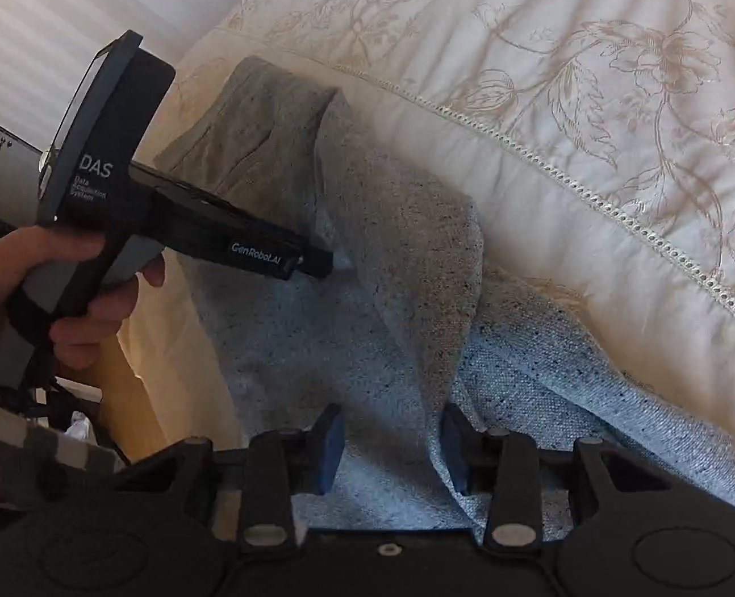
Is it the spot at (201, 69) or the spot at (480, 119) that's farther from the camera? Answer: the spot at (201, 69)
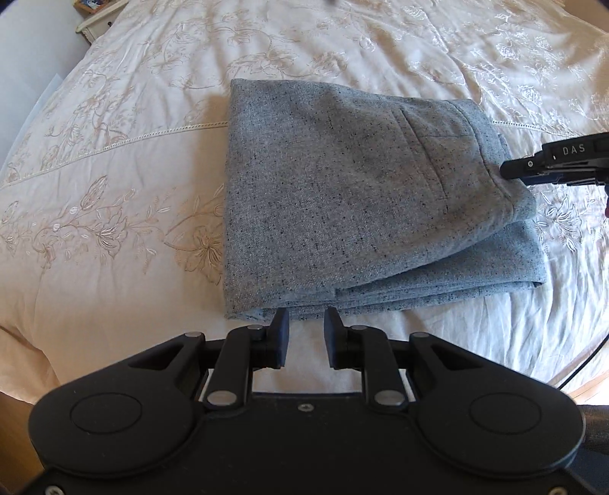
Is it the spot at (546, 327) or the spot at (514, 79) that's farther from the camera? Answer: the spot at (514, 79)
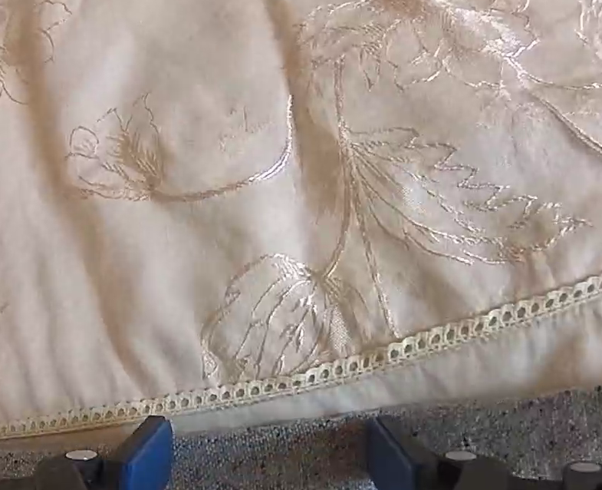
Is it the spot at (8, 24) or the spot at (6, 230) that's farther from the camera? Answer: the spot at (8, 24)
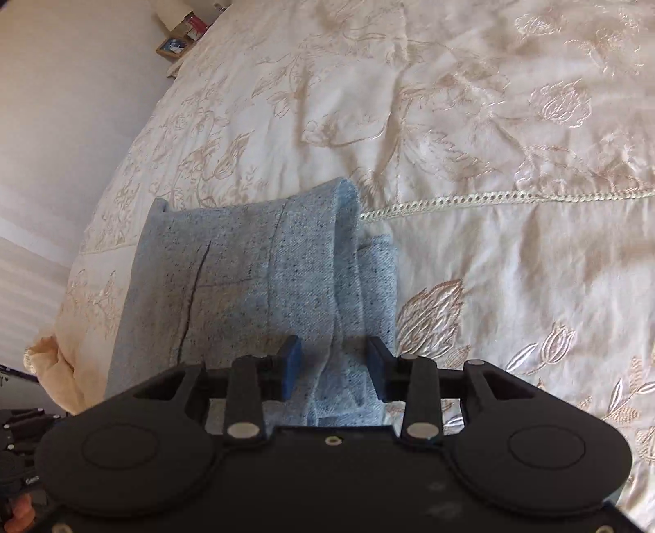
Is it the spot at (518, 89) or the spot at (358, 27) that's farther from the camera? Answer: the spot at (358, 27)
